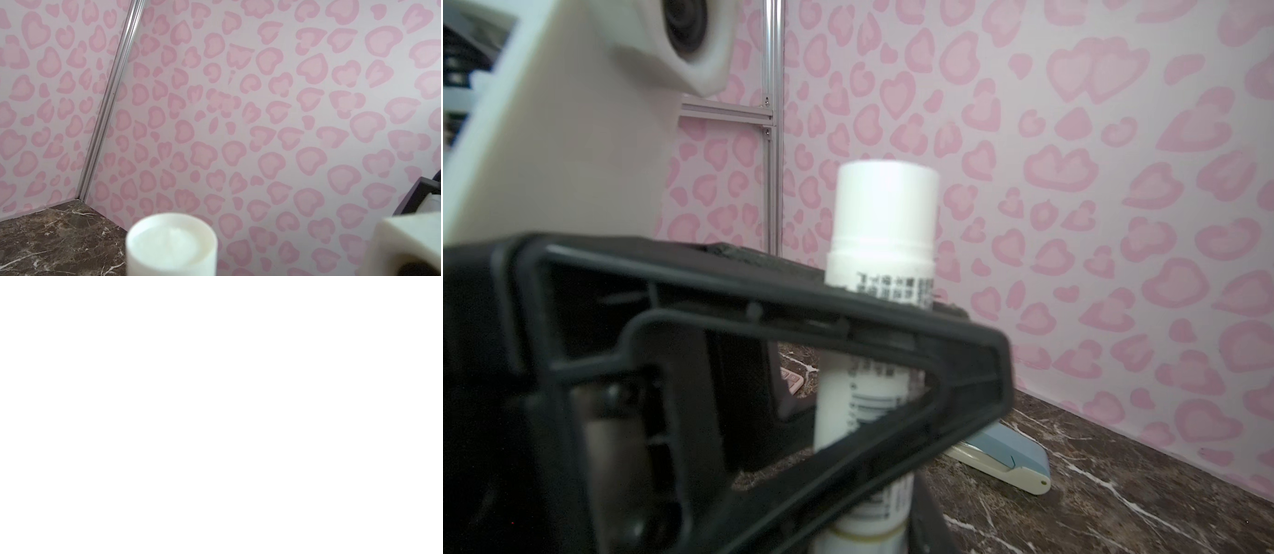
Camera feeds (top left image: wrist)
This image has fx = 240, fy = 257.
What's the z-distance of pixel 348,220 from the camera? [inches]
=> about 27.1 in
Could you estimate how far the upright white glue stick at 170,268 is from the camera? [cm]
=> about 5.2 cm
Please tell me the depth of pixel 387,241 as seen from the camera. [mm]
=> about 90 mm
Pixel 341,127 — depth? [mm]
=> about 701 mm
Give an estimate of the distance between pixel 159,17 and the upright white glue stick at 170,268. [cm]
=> about 86.0 cm
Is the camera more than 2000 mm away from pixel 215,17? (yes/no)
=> no
